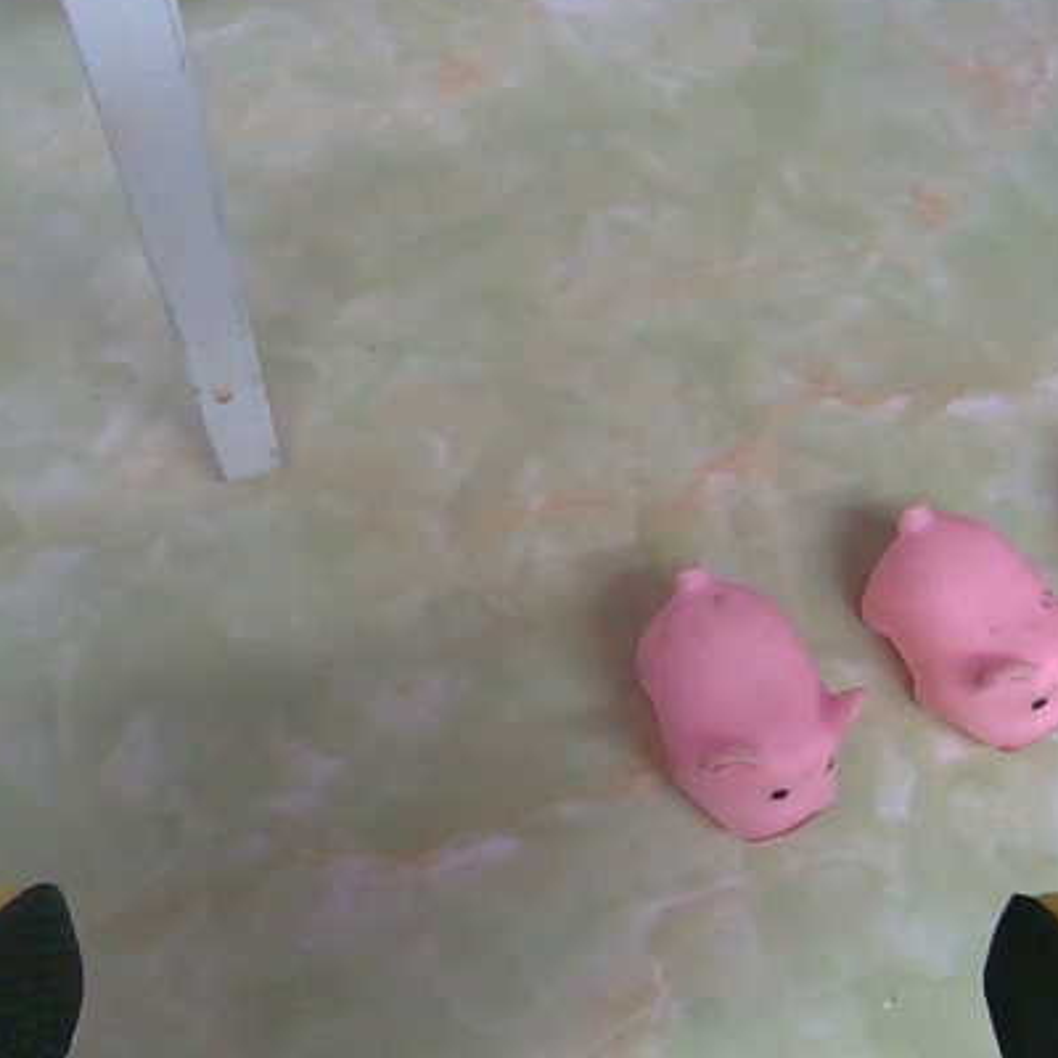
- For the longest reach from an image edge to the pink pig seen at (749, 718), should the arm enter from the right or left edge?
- Left
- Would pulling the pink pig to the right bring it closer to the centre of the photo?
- No
